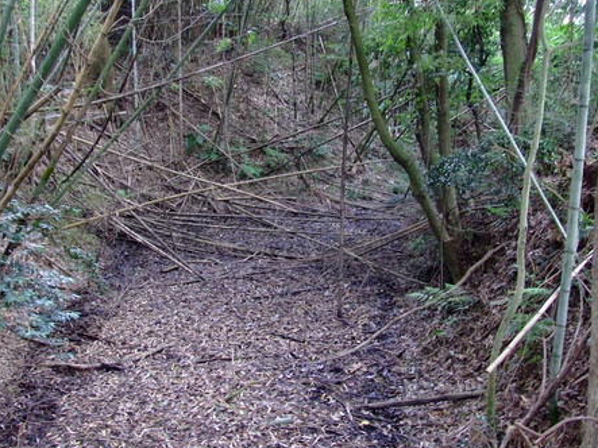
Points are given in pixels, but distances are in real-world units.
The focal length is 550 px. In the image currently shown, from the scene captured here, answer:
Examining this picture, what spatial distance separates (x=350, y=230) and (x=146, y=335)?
3.31 m

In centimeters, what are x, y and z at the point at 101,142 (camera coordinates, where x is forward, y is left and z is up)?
(729, 260, 107)

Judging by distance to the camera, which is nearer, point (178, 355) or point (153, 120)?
point (178, 355)

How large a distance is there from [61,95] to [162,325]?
1.84m

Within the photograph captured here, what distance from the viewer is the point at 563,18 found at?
5154mm

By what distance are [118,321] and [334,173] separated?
5.60 m

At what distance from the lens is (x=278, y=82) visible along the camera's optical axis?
1041 centimetres

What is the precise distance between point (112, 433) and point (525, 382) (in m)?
2.09

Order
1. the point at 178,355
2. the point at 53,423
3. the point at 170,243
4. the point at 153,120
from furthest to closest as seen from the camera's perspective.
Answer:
1. the point at 153,120
2. the point at 170,243
3. the point at 178,355
4. the point at 53,423

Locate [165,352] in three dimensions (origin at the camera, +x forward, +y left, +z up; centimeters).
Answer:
(377, 93, -90)

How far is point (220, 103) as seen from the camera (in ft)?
30.0

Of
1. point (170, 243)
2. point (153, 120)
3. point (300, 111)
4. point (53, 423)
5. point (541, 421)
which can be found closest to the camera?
point (541, 421)

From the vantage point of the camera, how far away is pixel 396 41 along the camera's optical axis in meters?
4.43

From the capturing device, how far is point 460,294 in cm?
374

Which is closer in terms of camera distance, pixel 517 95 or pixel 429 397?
pixel 429 397

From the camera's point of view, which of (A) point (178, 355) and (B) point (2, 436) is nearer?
(B) point (2, 436)

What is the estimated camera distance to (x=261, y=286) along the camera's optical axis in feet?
16.8

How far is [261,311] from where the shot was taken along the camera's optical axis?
4.56 meters

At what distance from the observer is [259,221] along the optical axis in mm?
6949

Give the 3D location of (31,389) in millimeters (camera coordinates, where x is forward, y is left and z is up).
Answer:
(3160, 1580, -976)

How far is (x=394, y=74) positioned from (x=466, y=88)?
0.64 m

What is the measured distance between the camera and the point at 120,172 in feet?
23.3

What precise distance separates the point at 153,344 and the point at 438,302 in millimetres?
2051
